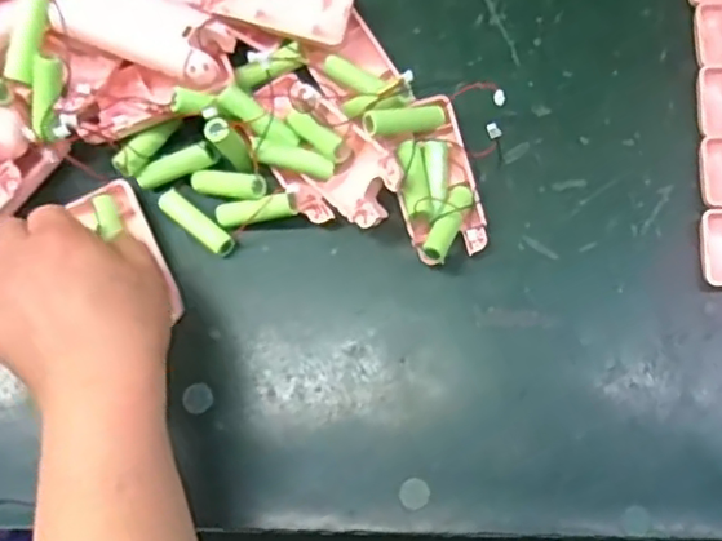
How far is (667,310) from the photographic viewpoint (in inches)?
16.30

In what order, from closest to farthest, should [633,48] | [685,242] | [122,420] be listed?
1. [122,420]
2. [685,242]
3. [633,48]

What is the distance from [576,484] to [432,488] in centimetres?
8.2

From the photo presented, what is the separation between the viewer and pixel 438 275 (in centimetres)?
44.5

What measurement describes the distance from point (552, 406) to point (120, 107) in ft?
1.026

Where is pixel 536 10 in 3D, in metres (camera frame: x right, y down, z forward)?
(0.117, -0.169, 0.483)

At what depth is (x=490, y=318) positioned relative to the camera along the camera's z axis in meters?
0.432

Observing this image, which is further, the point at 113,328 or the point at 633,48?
the point at 633,48

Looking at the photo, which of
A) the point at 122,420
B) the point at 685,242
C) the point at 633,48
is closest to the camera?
the point at 122,420

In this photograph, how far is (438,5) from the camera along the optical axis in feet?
1.616

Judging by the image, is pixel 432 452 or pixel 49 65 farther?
pixel 49 65

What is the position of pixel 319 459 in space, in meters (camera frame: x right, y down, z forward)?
(-0.021, 0.110, 0.433)

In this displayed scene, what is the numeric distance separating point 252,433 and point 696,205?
296mm

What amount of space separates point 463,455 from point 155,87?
29.1 cm

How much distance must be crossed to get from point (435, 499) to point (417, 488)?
1.2 cm

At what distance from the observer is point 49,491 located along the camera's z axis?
1.192ft

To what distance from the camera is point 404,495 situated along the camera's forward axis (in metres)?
0.416

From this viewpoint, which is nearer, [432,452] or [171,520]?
[171,520]

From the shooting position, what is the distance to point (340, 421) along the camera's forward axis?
436 millimetres

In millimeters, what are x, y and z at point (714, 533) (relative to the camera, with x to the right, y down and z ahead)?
(197, 148, 376)

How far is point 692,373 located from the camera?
0.403m

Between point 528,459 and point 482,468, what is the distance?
0.089 ft

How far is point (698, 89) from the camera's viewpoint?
1.425 ft
